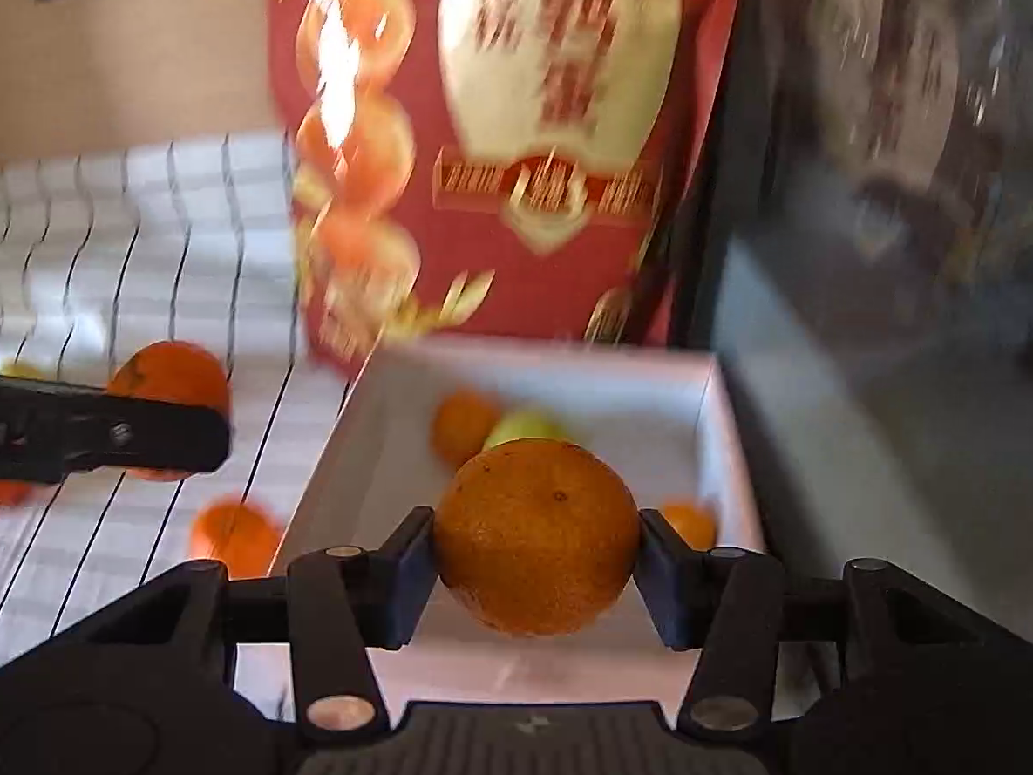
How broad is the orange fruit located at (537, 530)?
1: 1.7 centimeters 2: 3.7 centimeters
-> 2
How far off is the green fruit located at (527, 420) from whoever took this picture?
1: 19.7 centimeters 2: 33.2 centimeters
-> 2
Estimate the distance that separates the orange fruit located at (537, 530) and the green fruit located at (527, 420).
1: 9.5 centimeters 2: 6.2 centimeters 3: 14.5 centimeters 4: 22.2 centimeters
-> 4
